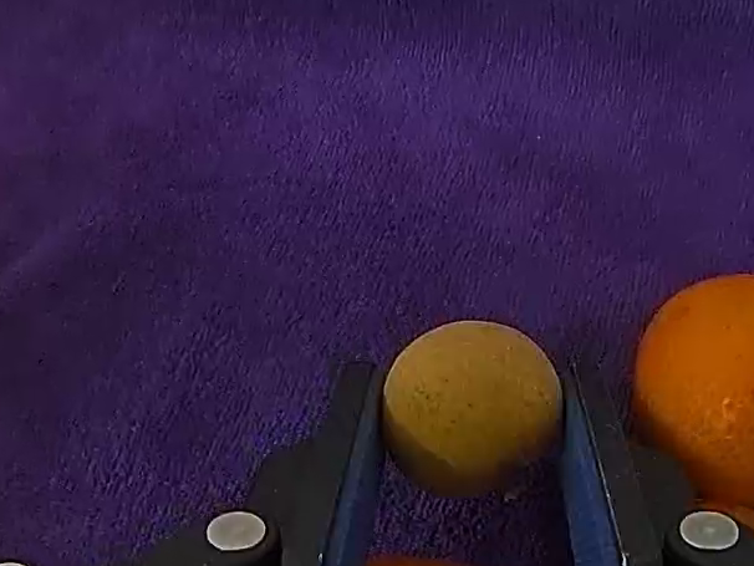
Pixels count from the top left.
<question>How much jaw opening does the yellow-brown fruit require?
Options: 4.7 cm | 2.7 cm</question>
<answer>2.7 cm</answer>
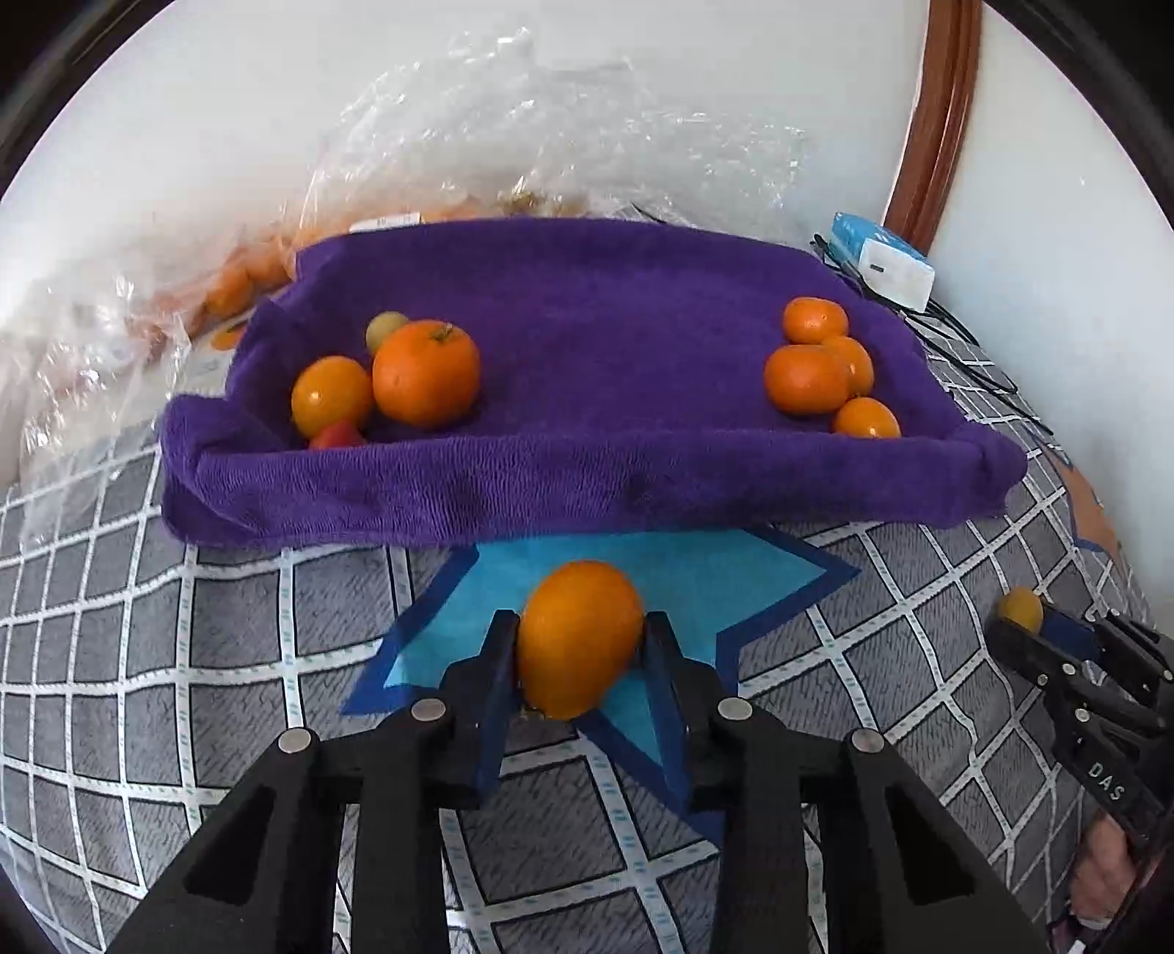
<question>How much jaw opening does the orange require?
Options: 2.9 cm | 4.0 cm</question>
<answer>4.0 cm</answer>
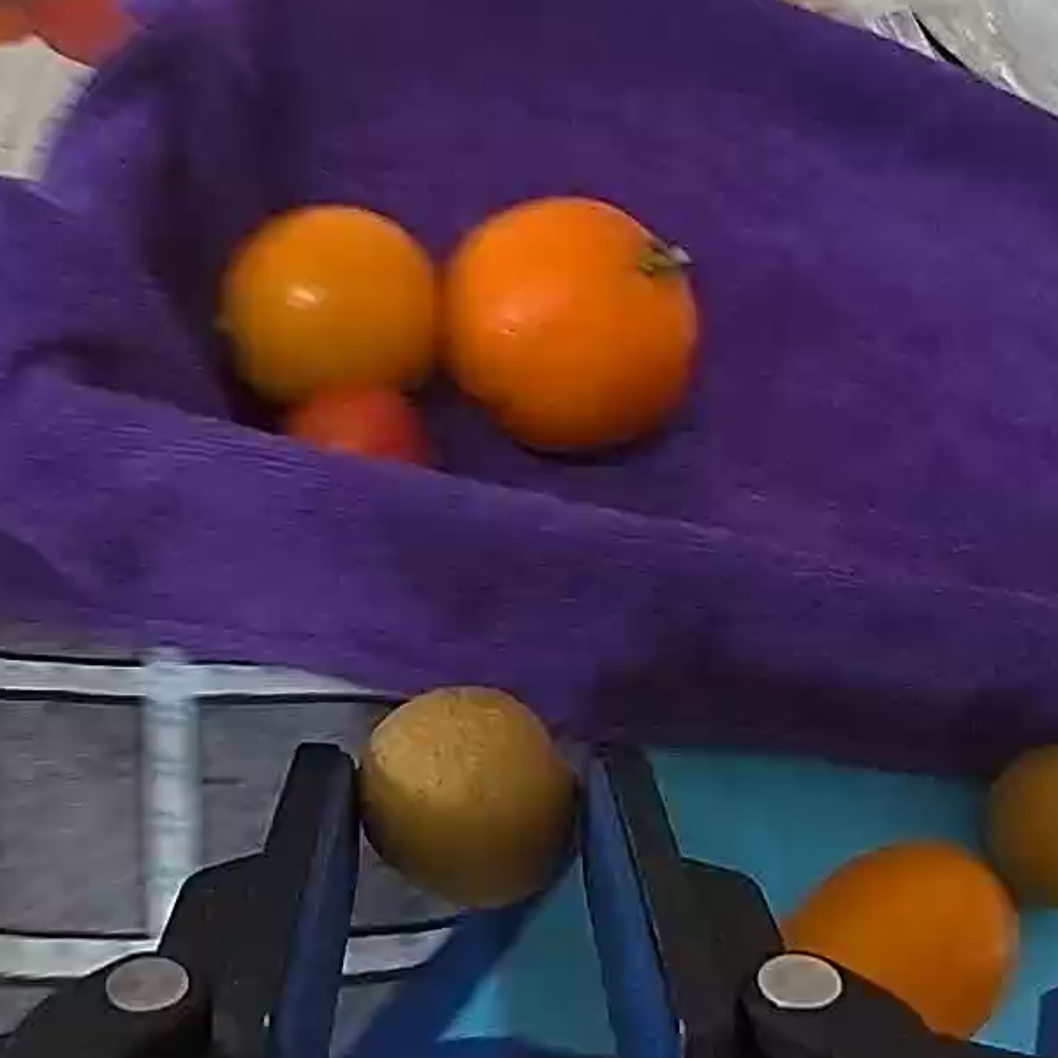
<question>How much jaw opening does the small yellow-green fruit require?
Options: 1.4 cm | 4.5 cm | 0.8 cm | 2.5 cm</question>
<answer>2.5 cm</answer>
